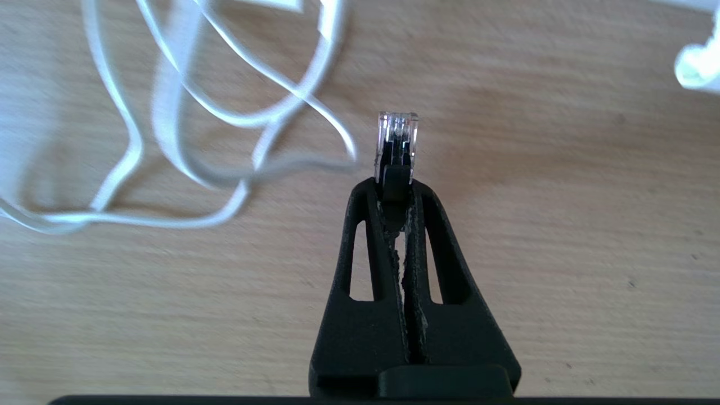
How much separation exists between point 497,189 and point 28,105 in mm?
190

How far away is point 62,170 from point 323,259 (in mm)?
111

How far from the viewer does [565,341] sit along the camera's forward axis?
0.643 ft

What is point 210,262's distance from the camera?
0.162m

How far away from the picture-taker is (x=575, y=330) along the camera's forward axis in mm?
194

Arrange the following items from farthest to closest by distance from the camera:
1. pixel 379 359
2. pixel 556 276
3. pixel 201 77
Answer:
pixel 556 276 → pixel 201 77 → pixel 379 359

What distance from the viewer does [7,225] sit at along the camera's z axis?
14.6cm

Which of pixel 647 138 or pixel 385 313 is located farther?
pixel 647 138

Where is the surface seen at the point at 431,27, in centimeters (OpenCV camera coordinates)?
(2.7, -6.9, 13.6)

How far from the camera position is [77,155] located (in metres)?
0.140

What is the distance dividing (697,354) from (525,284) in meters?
0.129

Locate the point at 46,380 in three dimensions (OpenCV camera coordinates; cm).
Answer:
(-15.1, 8.2, 17.2)

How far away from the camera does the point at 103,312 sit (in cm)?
16.3

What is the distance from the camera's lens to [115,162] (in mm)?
142

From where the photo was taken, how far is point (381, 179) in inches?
4.75

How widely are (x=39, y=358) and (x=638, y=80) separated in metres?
0.293

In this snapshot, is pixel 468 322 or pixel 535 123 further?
pixel 535 123

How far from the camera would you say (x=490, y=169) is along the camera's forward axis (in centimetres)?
15.8

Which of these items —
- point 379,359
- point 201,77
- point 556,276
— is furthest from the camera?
point 556,276

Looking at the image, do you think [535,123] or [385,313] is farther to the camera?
[535,123]

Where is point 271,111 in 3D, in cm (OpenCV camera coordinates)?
(-3.5, -3.9, 14.2)

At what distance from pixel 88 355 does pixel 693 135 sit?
0.974 ft

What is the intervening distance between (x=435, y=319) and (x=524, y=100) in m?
0.109
